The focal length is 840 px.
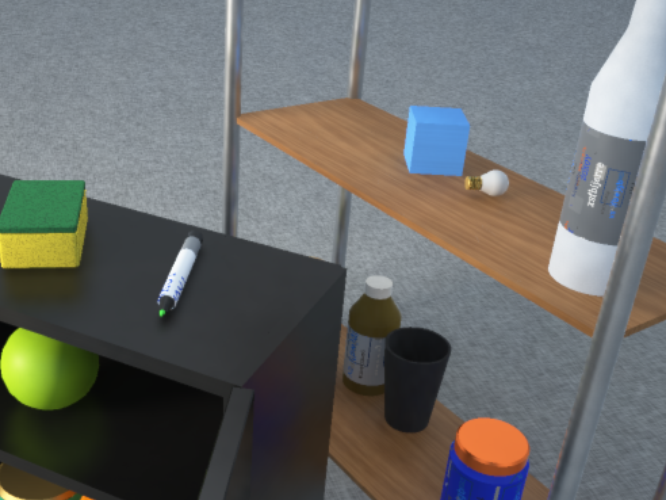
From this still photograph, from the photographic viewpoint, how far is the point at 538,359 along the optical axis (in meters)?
1.07

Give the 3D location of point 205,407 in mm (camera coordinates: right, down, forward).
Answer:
(-108, 132, 698)

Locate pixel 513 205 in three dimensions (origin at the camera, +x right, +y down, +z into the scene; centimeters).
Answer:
(15.5, -3.8, 72.9)

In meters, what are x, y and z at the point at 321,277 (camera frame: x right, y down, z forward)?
(-0.009, 0.021, 0.634)

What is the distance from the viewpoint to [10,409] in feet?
2.21

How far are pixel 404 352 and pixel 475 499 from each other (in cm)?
22.0

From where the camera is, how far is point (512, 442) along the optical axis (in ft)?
2.46

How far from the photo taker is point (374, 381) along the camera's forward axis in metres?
0.95

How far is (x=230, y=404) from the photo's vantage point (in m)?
0.49

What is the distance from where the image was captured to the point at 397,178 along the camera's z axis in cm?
76.4

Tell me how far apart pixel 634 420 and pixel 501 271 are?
458mm

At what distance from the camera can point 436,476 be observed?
2.803ft

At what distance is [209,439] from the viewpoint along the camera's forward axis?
66.2 centimetres

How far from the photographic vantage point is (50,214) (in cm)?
61.4
